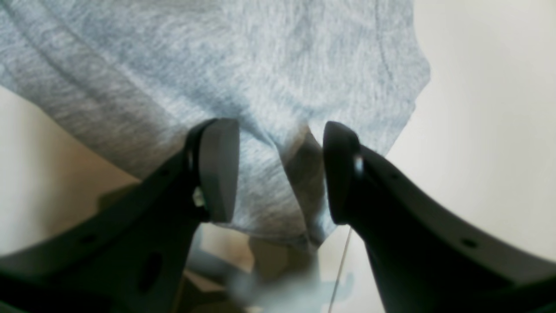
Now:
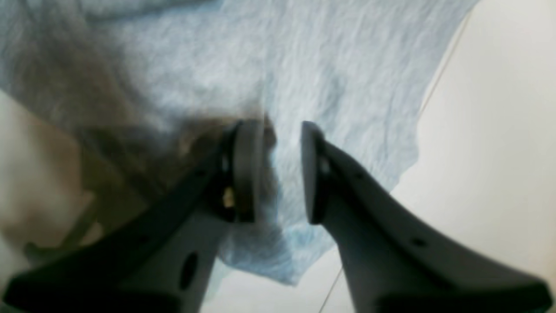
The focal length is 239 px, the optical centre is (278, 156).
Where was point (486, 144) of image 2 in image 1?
[486, 127]
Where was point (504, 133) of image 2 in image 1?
[506, 111]
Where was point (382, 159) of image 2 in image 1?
hidden
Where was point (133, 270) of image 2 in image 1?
on the gripper
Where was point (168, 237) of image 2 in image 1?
on the gripper
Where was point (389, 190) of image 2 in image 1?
hidden
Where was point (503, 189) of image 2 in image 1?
[523, 181]
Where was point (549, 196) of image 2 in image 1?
out of view
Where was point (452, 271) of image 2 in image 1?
on the gripper
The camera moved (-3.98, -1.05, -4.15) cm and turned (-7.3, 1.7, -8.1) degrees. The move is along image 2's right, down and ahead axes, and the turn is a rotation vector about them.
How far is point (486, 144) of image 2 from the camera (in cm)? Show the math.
Same point in image 1: (486, 127)
Lens distortion: small
Corrected for the turn = (486, 127) rotated by (7.3, -1.7, 8.1) degrees = (481, 126)
Parallax in y = 126 - 144 = -18 px
Pixels from centre = 126 - 156 = -30 px
Depth = (focal length × move down - pixels from centre × move ahead) / parallax = (239 × (-1.05) - (-30) × (-4.15)) / (-18) = (-250.95 - 124.5) / (-18) = -375.45 / (-18) = 20.9 cm
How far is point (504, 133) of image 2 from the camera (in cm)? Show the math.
Same point in image 1: (506, 111)
Lens distortion: small
Corrected for the turn = (506, 111) rotated by (7.3, -1.7, 8.1) degrees = (504, 113)
Parallax in y = 113 - 133 = -20 px
Pixels from centre = 113 - 156 = -43 px
Depth = (focal length × move down - pixels from centre × move ahead) / parallax = (239 × (-1.05) - (-43) × (-4.15)) / (-20) = (-250.95 - 178.45) / (-20) = -429.4 / (-20) = 21.5 cm
